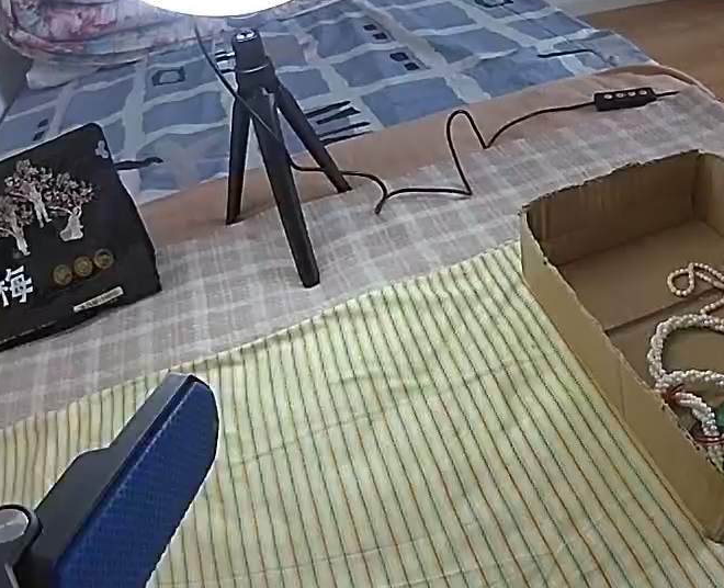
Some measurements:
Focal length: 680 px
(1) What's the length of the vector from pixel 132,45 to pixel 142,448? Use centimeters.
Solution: Approx. 120 centimeters
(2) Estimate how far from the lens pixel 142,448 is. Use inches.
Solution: Approx. 4 inches
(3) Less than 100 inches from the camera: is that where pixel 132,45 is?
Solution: Yes
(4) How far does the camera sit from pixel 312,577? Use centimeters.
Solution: Approx. 34 centimeters
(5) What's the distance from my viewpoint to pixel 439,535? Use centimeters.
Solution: Approx. 35 centimeters
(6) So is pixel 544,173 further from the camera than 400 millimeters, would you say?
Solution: Yes
